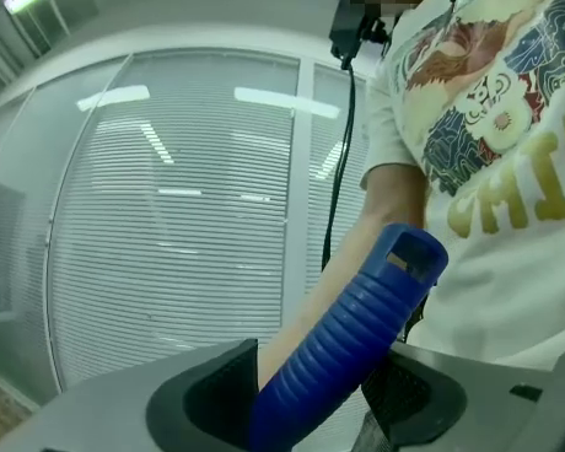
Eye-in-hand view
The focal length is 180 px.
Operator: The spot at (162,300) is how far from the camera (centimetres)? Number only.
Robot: 63.4
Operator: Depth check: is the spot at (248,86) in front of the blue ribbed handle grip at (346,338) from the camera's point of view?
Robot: No.
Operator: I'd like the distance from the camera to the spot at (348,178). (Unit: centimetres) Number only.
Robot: 87.0
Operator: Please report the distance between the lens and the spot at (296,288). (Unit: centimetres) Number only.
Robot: 71.8
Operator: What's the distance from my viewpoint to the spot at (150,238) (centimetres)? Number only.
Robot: 67.9
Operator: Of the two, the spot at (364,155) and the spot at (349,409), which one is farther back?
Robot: spot at (364,155)
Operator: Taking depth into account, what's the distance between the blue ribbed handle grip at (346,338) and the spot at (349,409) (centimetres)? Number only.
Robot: 101.8
